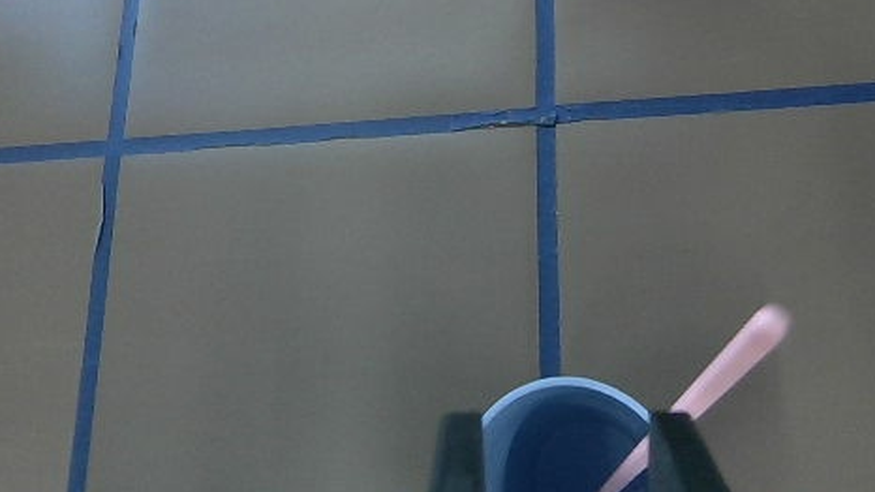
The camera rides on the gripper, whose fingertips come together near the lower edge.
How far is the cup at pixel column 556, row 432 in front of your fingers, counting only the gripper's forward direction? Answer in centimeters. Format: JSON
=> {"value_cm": 22.7}
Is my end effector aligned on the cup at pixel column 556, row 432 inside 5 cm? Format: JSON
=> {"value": false}
